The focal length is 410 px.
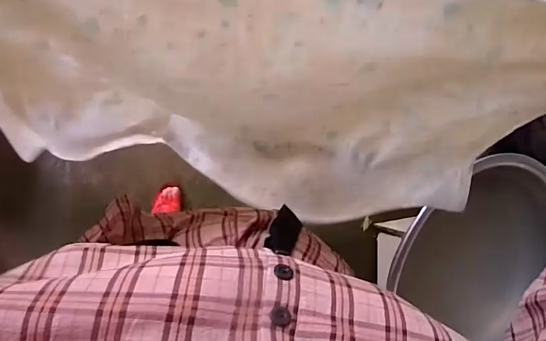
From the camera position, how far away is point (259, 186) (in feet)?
2.21

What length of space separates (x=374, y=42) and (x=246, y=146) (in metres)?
0.29

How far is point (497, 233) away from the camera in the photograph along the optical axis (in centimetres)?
118.2

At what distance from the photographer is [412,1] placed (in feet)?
1.11

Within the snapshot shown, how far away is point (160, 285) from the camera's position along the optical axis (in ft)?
0.72

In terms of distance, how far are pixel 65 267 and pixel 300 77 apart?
11.61 inches

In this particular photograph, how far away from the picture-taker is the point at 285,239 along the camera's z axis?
37.6cm

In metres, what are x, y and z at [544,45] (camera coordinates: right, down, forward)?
(0.316, -0.124, 0.382)

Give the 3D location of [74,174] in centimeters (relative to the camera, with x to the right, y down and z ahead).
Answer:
(-64.8, 3.6, 124.8)

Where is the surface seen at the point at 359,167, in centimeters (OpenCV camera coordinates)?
(14.3, -0.2, 67.9)

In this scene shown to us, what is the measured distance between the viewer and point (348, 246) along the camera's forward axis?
57.42 inches

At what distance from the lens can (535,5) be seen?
33.4 cm

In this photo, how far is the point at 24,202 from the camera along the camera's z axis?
1318 mm

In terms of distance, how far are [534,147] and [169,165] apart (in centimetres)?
131.2

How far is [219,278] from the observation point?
23.7 centimetres
